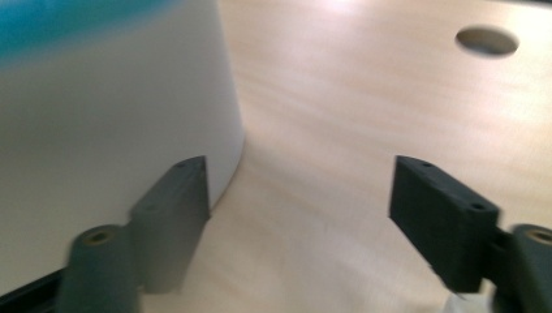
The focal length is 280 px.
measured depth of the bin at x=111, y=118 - 99 mm
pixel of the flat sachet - not in view
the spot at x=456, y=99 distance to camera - 220 mm
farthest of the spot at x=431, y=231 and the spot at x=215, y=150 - the spot at x=215, y=150
